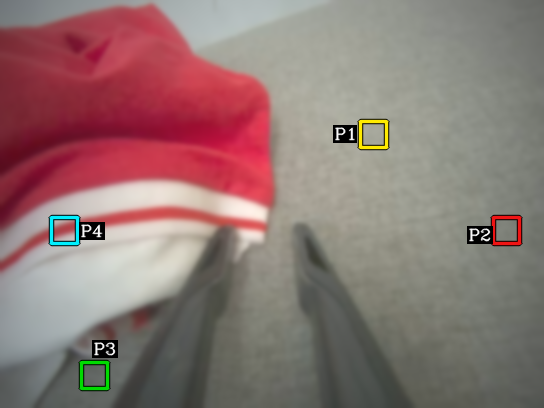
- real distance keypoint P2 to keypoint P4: 0.13m
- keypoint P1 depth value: 0.12m
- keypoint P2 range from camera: 0.08m
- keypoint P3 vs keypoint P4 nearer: Keypoint P4
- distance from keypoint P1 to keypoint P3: 0.14m
